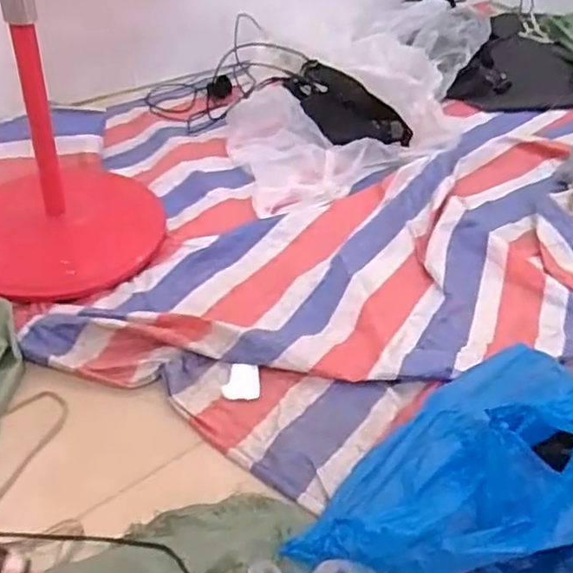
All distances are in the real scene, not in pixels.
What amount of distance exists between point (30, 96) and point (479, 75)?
1298 millimetres

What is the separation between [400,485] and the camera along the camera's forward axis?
0.733m

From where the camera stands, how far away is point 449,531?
68.5 centimetres

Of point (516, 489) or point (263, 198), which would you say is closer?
point (516, 489)

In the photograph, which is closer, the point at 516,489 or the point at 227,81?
the point at 516,489

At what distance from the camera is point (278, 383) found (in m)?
0.989

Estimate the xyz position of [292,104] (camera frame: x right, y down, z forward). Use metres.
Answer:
(0.015, -0.444, 1.533)

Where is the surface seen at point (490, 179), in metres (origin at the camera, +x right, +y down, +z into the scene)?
(0.471, -0.247, 1.456)

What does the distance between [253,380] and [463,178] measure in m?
0.753

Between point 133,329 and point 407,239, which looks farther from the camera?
point 407,239

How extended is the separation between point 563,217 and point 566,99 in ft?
2.196

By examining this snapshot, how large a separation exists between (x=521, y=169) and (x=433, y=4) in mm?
901

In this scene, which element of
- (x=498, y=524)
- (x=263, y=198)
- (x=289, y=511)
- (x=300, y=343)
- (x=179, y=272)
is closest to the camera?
(x=498, y=524)

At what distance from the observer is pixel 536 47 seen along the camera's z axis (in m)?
1.992

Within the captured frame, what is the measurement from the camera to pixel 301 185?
1.364m

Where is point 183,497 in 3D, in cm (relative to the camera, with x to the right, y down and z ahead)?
(-13.3, 27.2, 84.7)

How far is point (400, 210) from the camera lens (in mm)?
1328

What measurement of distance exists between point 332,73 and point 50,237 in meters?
0.796

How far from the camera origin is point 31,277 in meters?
1.241

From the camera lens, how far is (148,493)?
0.845m

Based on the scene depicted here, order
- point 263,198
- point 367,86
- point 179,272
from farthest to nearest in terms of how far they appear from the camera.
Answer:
point 367,86, point 263,198, point 179,272

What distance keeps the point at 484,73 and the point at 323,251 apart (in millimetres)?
989

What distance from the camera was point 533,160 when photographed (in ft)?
5.062
